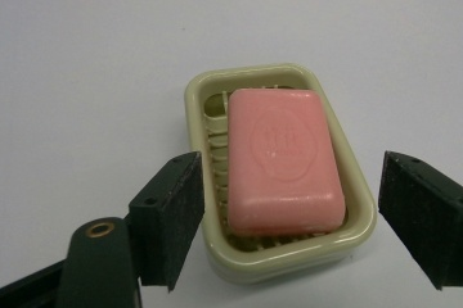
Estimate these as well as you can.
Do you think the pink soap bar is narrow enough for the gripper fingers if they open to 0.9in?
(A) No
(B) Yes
A
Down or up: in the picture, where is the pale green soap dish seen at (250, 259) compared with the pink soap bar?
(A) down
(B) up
A
